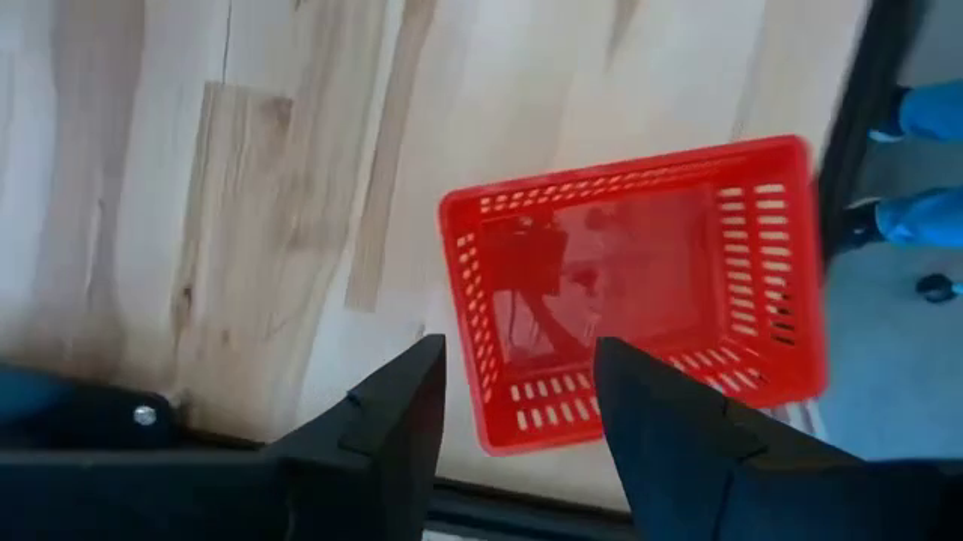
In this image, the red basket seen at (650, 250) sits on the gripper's right.
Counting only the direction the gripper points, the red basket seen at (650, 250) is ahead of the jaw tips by 155 mm.
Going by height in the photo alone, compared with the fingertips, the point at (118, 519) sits lower.
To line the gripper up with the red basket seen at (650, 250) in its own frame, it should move 78 mm to the right and 22 mm down.
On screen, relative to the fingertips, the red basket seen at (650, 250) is higher.
